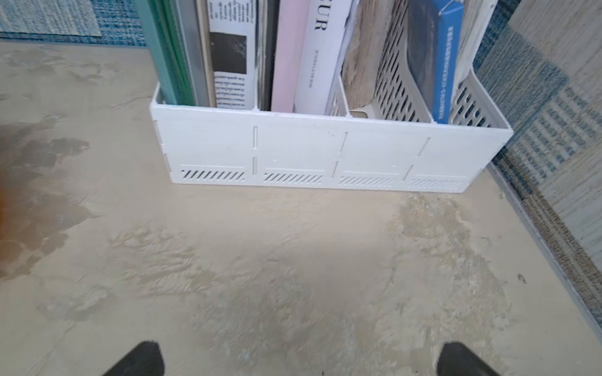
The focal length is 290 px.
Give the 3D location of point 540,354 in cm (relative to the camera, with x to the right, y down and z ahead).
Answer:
(20.8, 13.5, 25.4)

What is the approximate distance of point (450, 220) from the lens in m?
0.33

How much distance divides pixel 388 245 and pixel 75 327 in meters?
0.27

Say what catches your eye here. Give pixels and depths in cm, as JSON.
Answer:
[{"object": "white file organizer", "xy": [330, 152], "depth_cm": 28.4}]

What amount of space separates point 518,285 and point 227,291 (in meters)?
0.28

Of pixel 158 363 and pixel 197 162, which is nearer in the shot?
pixel 158 363

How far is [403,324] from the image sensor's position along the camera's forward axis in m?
0.25

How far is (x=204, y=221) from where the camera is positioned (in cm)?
28.2

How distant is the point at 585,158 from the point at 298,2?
14.53 inches

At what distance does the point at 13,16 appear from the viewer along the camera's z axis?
41.4 centimetres

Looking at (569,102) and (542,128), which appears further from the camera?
(542,128)

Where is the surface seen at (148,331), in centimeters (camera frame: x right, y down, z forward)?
(-11.5, 10.2, 22.0)

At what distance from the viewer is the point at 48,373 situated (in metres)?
0.20

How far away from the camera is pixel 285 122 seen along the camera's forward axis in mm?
252

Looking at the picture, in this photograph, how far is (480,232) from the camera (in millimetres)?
323

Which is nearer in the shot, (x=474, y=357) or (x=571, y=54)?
(x=474, y=357)

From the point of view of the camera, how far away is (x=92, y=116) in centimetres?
33.9

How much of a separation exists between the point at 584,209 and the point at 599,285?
0.260 feet
